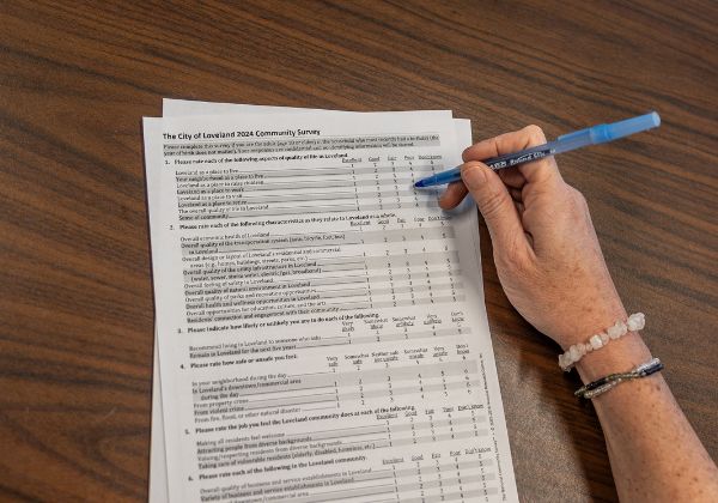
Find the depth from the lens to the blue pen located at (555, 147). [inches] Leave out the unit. 26
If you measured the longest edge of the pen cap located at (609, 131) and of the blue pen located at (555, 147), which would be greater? blue pen
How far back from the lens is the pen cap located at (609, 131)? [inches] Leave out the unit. 25
